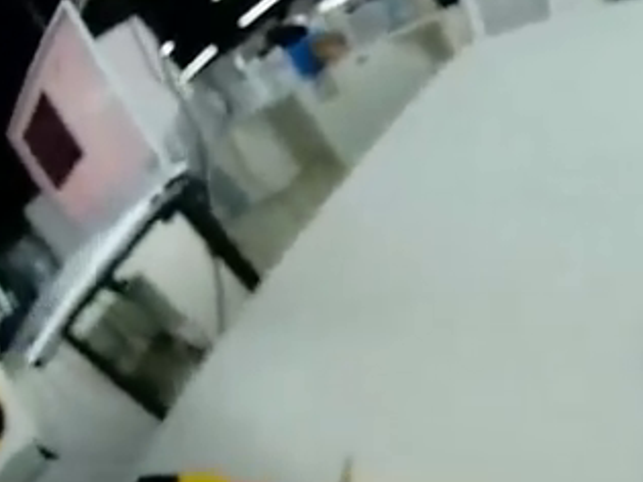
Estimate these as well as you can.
Between point column 70, row 105 and point column 113, row 270, the one lying at greater depth is point column 70, row 105.
From the camera's viewpoint, the closer of point column 376, row 119 and point column 307, row 168 is point column 376, row 119.
In camera coordinates, point column 254, row 84 has a depth of 9.5 ft.
Measured in 3D, the distance from point column 133, row 82 to point column 307, row 168 is 5.8 ft.
The segment joining point column 113, row 270 and point column 254, row 84 has a length of 9.1 ft.
